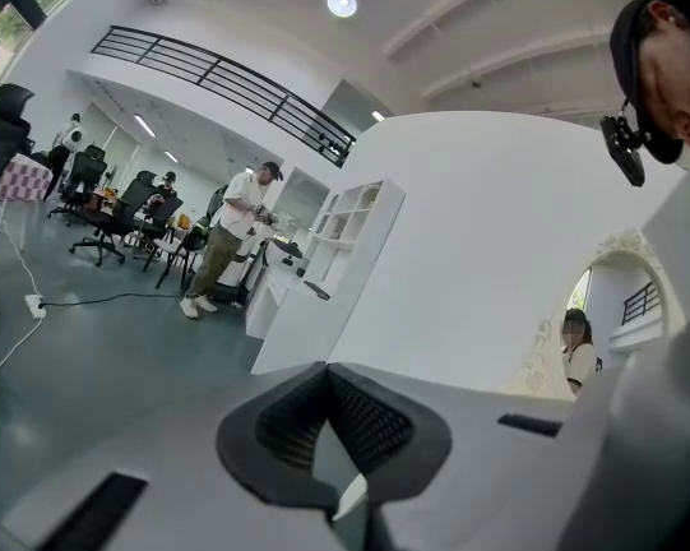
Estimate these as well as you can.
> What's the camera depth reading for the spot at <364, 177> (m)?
2.49
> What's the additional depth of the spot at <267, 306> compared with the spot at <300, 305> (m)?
0.48
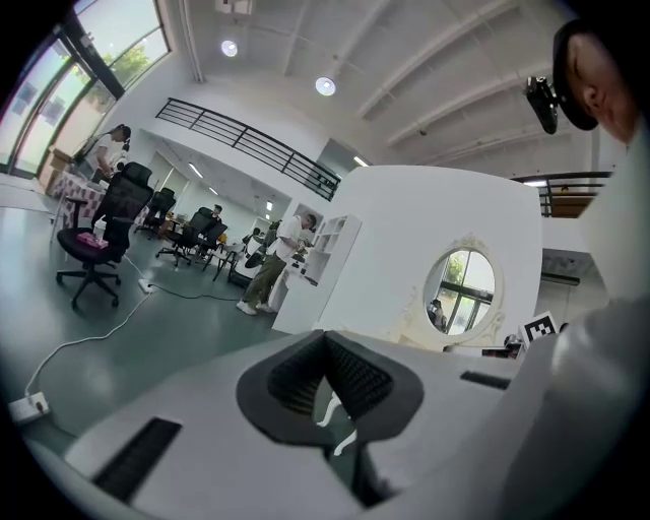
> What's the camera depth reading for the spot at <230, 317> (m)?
1.64
